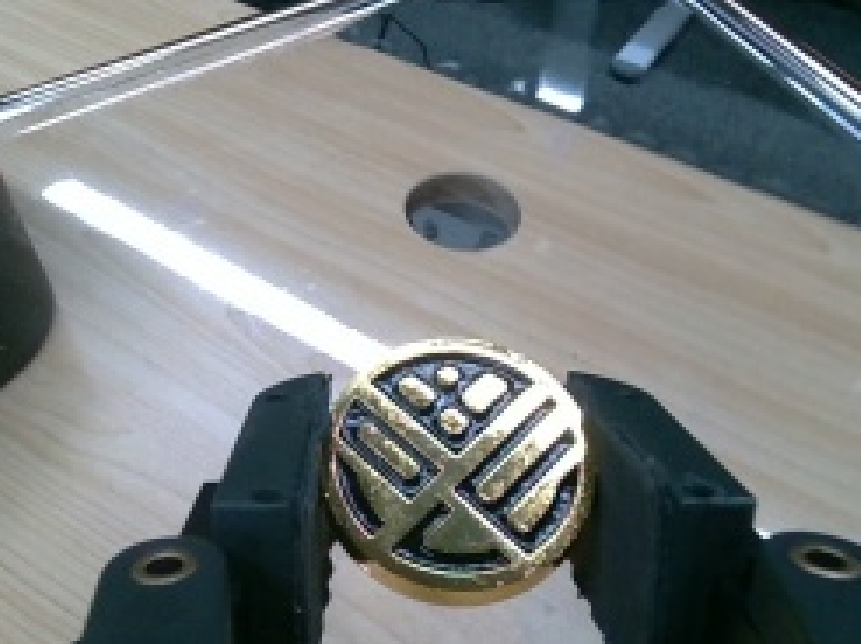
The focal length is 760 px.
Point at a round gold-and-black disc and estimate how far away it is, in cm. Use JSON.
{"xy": [456, 467], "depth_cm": 8.6}
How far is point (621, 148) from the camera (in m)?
0.360
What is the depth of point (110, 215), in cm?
32.2
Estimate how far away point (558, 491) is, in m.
0.085
